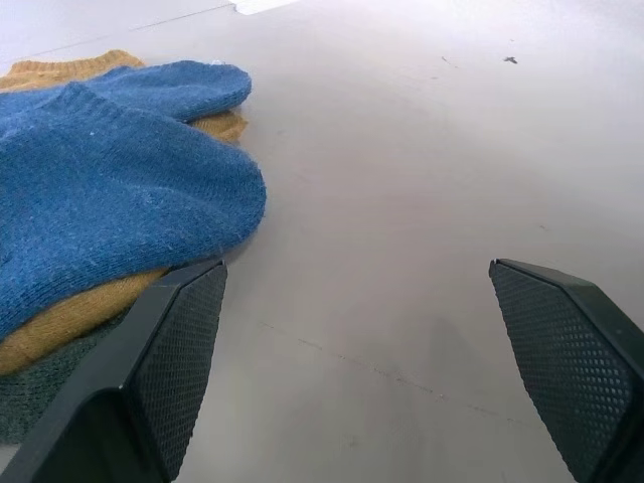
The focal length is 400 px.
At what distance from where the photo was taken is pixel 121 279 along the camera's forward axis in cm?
10.2

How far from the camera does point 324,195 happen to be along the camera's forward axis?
0.504ft

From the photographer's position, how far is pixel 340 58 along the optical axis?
0.745ft

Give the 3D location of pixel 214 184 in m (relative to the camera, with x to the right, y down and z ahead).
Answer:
(-0.036, -0.020, 0.134)

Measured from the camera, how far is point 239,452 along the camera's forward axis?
0.311 feet

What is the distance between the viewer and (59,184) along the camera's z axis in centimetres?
11.7

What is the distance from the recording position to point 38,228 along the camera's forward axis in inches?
4.19

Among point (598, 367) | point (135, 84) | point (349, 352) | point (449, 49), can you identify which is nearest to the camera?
point (598, 367)

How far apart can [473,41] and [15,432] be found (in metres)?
0.270

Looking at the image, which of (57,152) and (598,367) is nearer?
(598,367)

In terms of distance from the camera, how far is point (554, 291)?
7.5 centimetres

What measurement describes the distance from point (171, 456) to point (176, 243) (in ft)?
0.191

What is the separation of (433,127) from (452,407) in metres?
0.125

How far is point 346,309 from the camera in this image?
0.397 feet

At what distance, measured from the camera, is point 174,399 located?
68mm

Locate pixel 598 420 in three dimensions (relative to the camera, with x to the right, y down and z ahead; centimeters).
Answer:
(4.4, 2.9, 6.3)

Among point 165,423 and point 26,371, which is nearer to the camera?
point 165,423

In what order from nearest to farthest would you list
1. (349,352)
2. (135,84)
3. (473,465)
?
(473,465), (349,352), (135,84)

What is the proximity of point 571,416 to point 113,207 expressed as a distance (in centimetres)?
12.1

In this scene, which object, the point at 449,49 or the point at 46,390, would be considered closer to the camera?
the point at 46,390

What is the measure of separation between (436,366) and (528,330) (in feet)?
0.098

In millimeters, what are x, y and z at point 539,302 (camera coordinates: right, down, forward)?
(45, 12, 81)

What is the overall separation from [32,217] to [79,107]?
49 mm
